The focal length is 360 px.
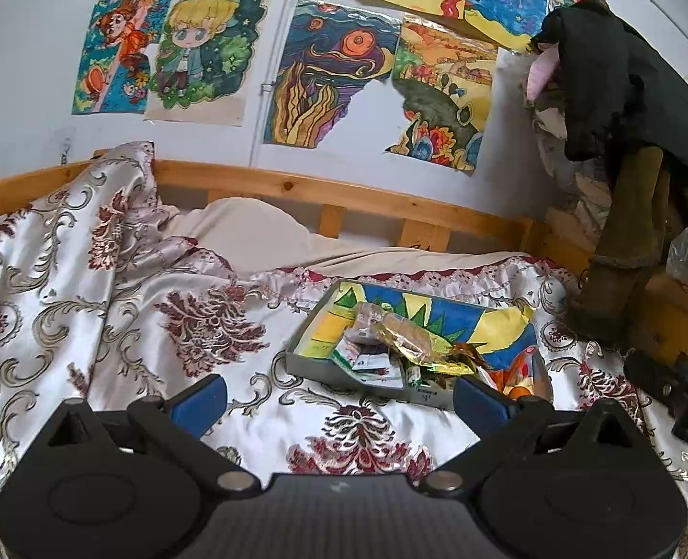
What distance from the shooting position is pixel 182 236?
0.60 metres

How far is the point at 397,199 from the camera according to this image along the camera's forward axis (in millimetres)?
777

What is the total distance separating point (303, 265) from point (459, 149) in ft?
1.59

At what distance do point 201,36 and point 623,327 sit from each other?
42.30 inches

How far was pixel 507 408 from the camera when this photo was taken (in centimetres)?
9.5

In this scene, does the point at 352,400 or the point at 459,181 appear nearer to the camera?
the point at 352,400

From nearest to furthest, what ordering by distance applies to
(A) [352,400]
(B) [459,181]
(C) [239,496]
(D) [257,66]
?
1. (C) [239,496]
2. (A) [352,400]
3. (D) [257,66]
4. (B) [459,181]

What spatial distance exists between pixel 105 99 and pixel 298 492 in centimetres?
98.7

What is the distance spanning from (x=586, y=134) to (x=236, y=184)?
0.69 metres

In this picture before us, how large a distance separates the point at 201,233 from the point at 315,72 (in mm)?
445

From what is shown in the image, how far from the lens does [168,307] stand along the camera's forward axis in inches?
17.24

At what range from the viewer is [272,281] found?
0.60 m

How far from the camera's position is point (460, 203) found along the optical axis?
33.62 inches

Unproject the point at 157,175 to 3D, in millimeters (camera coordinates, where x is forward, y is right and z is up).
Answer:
(703, -422, 240)

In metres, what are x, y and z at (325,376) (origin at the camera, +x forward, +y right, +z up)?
(0.433, -0.023, -0.121)

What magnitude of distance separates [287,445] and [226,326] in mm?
235

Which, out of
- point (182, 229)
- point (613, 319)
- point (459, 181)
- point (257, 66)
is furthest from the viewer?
point (459, 181)

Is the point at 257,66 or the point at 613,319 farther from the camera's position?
the point at 257,66

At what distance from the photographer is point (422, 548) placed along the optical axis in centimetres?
4.1

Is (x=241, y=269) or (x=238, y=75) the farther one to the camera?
(x=238, y=75)

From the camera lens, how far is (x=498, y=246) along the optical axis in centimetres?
83.8

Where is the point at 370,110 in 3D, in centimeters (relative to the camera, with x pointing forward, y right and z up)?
(75.9, 6.1, 39.3)

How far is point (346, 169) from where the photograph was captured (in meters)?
0.80
